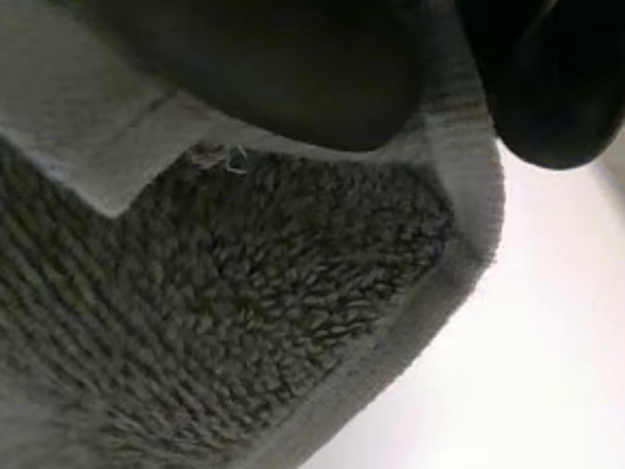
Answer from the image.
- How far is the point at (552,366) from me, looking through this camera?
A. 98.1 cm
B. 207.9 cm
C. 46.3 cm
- C. 46.3 cm
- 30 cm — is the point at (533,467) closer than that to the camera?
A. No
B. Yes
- A. No
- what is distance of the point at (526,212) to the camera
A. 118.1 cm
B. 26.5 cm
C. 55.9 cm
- C. 55.9 cm
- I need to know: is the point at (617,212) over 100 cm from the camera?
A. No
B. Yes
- A. No
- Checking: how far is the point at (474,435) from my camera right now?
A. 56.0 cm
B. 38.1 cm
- B. 38.1 cm
